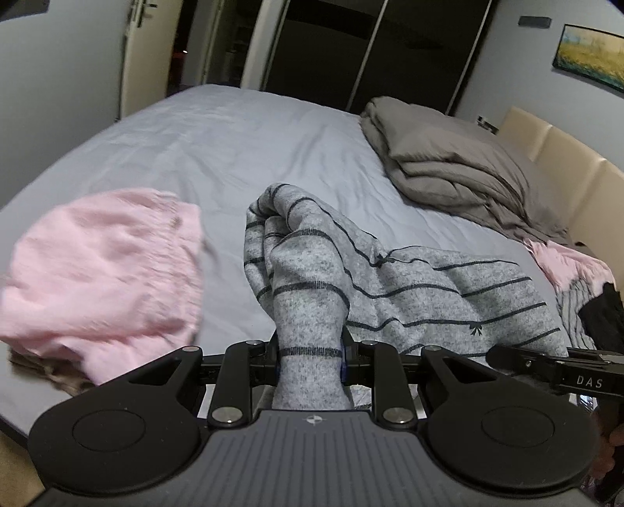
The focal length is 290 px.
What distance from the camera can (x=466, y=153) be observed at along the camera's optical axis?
793 millimetres

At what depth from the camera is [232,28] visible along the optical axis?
111.10 inches

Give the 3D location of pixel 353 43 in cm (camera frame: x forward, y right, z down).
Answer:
(185.4, 29.4, -174.5)

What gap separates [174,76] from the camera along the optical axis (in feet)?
8.63

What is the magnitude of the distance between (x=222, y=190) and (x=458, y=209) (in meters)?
0.67

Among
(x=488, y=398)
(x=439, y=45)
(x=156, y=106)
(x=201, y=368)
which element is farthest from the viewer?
(x=439, y=45)

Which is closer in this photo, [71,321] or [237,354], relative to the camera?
[237,354]

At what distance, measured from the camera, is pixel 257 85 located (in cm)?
203.3

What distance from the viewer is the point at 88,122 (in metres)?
1.17

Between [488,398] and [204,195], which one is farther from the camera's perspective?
[204,195]

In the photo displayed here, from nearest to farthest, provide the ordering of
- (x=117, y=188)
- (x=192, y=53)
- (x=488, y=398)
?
(x=488, y=398) < (x=117, y=188) < (x=192, y=53)

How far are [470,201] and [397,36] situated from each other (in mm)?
1954

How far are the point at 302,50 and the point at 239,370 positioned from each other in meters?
2.50

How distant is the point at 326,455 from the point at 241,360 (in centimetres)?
4.8

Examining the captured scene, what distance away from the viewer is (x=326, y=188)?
635mm

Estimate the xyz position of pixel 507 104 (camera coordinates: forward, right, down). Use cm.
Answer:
(155.3, 139.5, -113.2)

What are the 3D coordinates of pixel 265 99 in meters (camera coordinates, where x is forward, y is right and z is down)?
(1.209, -0.244, -0.758)

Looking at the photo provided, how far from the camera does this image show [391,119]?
38.20 inches

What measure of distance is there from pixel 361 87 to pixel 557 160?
1635 mm

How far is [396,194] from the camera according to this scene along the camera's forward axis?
763 mm

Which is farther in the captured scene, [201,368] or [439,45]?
[439,45]

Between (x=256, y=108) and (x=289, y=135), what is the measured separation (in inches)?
12.60

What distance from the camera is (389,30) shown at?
5.778 feet
